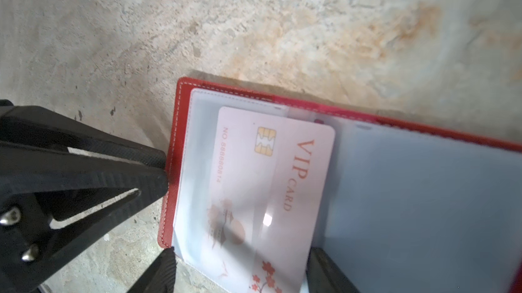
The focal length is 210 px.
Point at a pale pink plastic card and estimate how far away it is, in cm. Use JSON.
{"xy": [275, 186], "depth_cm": 9.8}
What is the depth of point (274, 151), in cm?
9.7
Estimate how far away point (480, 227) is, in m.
0.07
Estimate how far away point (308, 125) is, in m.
0.09
